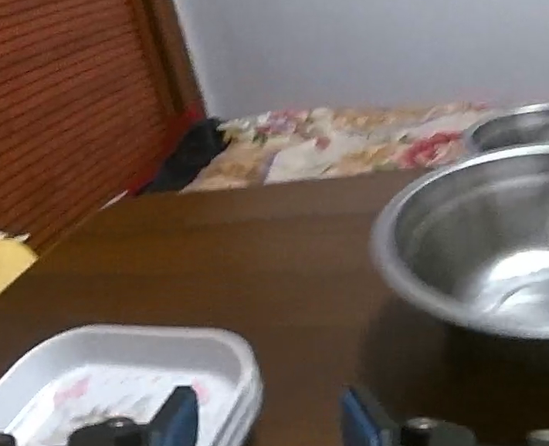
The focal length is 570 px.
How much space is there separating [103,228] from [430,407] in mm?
413

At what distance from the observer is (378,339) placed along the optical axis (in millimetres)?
295

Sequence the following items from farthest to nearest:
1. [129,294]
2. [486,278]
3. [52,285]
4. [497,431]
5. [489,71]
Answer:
[489,71] > [52,285] > [129,294] > [486,278] > [497,431]

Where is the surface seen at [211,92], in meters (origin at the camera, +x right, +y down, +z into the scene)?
(-0.287, -0.607, 2.594)

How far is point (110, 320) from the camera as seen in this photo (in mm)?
390

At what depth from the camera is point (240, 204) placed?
0.514 meters

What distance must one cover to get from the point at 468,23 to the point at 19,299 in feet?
6.587

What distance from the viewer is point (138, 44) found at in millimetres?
1418

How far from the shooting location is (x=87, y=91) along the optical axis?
1.242 m

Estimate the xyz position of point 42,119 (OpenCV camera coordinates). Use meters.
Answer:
(-0.482, -0.223, 1.116)

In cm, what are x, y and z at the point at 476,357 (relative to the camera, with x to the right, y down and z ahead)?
(9.9, 6.5, 26.2)

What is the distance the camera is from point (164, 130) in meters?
1.509

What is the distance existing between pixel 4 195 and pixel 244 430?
3.109ft

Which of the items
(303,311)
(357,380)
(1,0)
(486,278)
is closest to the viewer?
(357,380)

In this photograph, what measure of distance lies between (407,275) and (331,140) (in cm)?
124.1

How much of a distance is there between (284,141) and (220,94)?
3.961 feet

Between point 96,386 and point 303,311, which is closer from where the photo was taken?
point 96,386

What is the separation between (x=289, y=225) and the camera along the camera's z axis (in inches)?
17.74

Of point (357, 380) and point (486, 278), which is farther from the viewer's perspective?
point (486, 278)

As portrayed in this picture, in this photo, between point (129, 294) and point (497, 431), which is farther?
point (129, 294)

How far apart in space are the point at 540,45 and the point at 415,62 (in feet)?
1.667

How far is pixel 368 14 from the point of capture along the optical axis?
215.1 centimetres

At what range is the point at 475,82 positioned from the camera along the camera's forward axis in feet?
6.934
